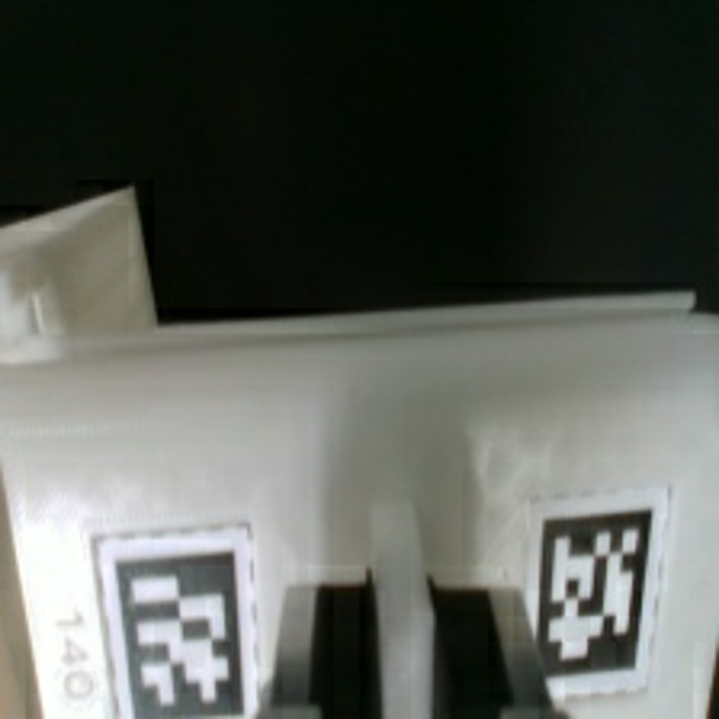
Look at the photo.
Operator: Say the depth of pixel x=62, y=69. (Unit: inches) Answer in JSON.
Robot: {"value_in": 5.2}
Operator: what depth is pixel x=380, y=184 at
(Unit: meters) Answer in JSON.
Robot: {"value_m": 0.143}
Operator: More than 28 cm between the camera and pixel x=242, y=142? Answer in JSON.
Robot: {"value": false}
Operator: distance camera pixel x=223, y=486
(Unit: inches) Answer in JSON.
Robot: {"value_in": 3.2}
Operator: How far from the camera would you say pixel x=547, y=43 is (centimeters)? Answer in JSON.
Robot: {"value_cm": 13.9}
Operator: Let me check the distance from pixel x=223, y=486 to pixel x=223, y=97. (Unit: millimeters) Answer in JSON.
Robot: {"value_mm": 77}
